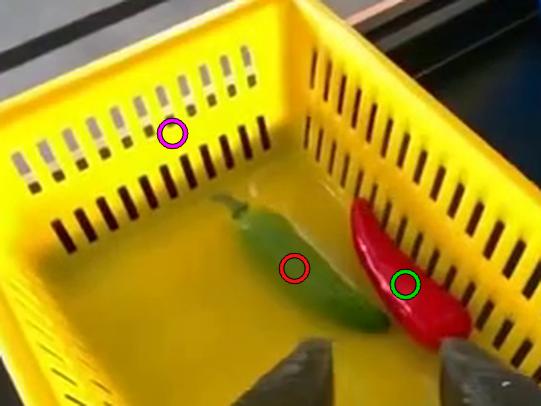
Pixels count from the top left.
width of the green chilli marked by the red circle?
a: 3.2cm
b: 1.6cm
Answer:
b
